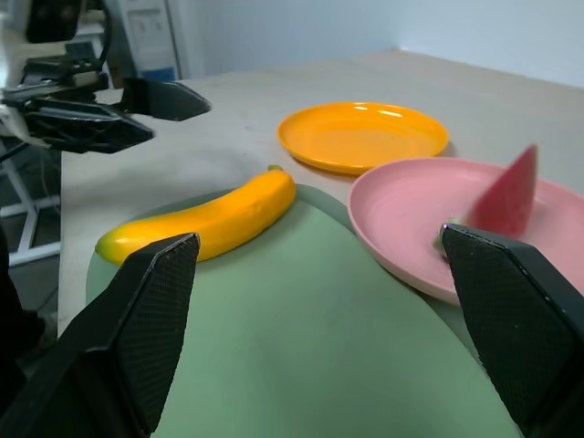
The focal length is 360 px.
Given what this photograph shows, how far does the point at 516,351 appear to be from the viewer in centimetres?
7.0

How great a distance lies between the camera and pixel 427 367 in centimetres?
19.1

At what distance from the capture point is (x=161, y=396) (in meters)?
0.07

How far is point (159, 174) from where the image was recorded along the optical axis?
1.288 feet

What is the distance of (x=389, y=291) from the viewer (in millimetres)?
235

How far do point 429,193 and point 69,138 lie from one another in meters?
0.29

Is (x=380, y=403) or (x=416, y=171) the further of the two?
(x=416, y=171)

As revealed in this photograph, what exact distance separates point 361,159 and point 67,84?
0.917ft

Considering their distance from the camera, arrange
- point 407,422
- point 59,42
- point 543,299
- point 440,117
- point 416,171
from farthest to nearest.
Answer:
point 440,117 > point 416,171 > point 59,42 > point 407,422 > point 543,299

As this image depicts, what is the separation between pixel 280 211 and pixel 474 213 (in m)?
0.14

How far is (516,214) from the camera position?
0.852 ft

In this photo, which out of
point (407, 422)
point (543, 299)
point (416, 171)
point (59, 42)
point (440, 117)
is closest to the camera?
point (543, 299)

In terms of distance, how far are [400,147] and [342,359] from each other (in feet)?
0.96

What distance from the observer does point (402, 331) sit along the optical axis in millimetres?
210

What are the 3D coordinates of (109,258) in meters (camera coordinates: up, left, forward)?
(-0.027, 0.119, 0.240)

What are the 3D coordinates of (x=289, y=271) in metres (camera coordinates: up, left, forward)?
(-0.037, -0.002, 0.256)

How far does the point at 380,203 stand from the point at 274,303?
0.450 feet

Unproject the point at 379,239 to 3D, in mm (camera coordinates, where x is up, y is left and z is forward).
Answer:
(-16, -70, 274)

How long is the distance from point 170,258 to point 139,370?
0.079ft

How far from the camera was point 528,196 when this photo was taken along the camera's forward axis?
0.27 m

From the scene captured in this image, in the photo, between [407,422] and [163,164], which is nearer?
[407,422]

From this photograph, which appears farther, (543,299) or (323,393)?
(323,393)

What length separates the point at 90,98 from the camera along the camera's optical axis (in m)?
0.26
